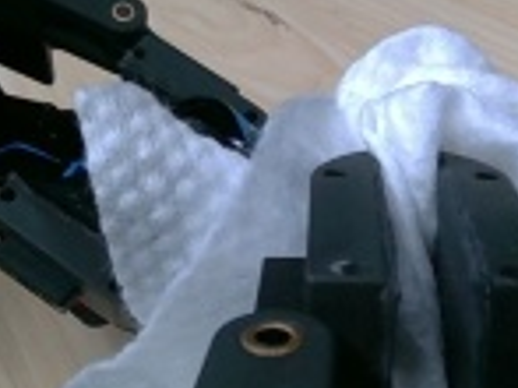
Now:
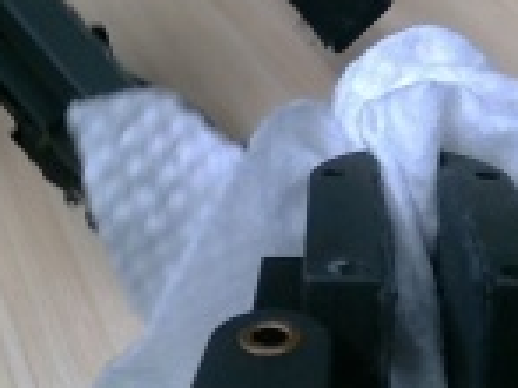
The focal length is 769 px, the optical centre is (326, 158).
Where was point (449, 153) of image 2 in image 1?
moved
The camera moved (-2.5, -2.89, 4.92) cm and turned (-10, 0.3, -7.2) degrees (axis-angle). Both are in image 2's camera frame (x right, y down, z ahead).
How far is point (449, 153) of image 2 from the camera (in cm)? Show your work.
In image 1: it moved, so can't triangulate
Depth by eye: about 11.2 cm
